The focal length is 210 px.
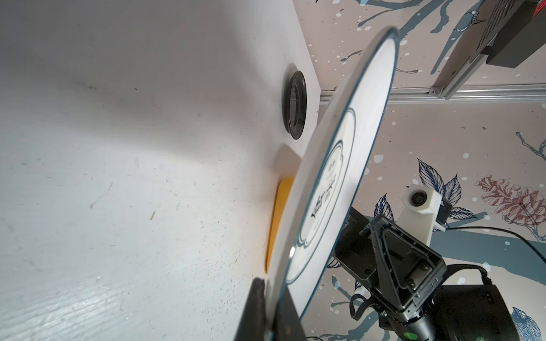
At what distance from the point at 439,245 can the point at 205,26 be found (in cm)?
85.0

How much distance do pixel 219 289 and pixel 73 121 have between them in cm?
26.4

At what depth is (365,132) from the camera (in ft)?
0.48

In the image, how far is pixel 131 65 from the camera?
0.519ft

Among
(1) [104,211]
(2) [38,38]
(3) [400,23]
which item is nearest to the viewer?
(2) [38,38]

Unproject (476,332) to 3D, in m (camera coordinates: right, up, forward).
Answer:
(0.214, -0.160, 0.234)

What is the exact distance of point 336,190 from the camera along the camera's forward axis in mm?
141

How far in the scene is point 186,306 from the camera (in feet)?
0.81

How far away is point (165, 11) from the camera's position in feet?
0.59

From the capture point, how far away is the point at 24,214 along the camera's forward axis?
0.11 metres

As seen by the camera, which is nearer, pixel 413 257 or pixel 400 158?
pixel 413 257

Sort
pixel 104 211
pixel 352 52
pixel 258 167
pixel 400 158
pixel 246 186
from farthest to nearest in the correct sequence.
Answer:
pixel 400 158 > pixel 352 52 > pixel 258 167 > pixel 246 186 > pixel 104 211

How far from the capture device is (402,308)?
8.18 inches

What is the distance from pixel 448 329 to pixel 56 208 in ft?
1.25

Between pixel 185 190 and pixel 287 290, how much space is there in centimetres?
17.6

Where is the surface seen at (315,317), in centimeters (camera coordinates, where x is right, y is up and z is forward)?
(16.0, -52.4, 83.0)

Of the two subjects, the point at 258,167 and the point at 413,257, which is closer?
the point at 413,257

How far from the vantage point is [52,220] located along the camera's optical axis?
0.412 feet

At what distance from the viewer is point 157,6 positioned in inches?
6.74

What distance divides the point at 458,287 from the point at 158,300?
33.8cm

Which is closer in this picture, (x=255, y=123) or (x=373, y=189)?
(x=255, y=123)

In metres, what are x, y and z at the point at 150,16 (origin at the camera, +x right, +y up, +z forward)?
(-0.100, 0.117, 0.167)

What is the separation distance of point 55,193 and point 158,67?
11.6 centimetres
